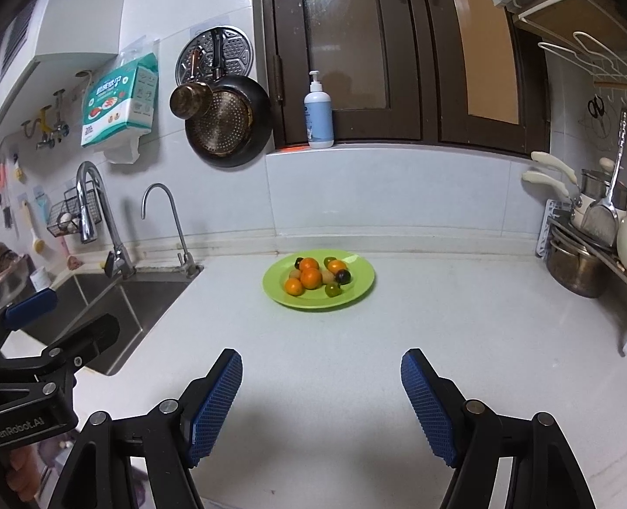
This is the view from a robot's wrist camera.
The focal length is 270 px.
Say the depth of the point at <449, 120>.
Approx. 538 millimeters
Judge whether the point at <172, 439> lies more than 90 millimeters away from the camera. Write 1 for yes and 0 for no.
0
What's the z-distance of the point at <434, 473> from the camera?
Approx. 182 millimeters
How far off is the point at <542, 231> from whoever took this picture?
Approx. 512 millimeters
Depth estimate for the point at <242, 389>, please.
Approx. 314 millimeters
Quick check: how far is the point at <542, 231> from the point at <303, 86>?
Approx. 704 millimeters
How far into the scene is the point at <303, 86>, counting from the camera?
Approx. 562 millimeters
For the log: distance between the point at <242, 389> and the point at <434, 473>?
Approx. 258 millimeters
